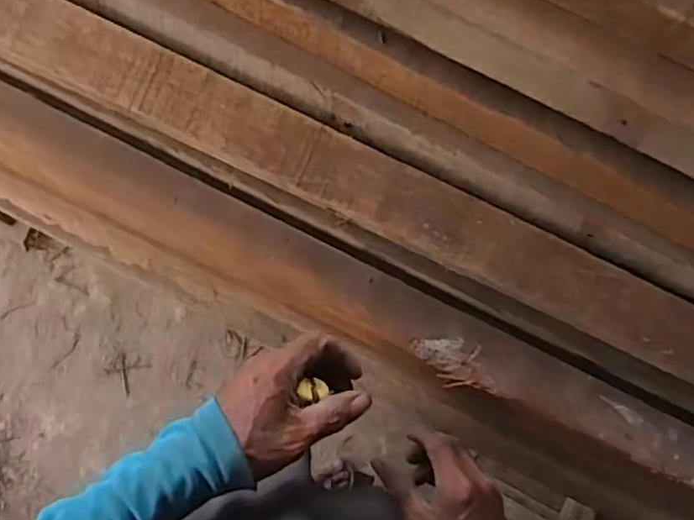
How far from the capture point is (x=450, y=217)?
1.718 feet

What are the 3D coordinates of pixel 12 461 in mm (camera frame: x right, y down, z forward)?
(-709, 432, 1329)

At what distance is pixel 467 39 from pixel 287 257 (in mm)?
222

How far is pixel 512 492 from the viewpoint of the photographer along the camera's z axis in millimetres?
1394

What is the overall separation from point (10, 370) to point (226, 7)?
1.145 metres

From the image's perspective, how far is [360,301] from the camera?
0.555 metres

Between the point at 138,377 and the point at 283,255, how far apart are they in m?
0.978

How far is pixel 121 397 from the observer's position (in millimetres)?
1395

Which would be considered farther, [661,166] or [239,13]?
[239,13]

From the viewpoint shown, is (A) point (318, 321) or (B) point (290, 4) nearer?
(B) point (290, 4)

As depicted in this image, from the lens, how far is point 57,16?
1.757ft

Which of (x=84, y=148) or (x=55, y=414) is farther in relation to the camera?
(x=55, y=414)

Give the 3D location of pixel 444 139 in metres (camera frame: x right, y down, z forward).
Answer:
(0.080, -0.093, 0.526)

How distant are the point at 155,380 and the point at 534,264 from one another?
1.088m

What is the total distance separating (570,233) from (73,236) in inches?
18.19

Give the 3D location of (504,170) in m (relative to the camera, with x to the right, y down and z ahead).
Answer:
(0.128, -0.069, 0.523)

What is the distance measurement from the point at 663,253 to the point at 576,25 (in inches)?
7.60

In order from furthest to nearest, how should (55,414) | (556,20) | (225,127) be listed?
(55,414), (225,127), (556,20)

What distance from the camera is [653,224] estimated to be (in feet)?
1.670

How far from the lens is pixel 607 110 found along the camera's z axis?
471 millimetres

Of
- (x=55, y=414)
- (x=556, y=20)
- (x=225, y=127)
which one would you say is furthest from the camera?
(x=55, y=414)

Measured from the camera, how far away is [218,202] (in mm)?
559

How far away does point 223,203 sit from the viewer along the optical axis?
55.9 cm
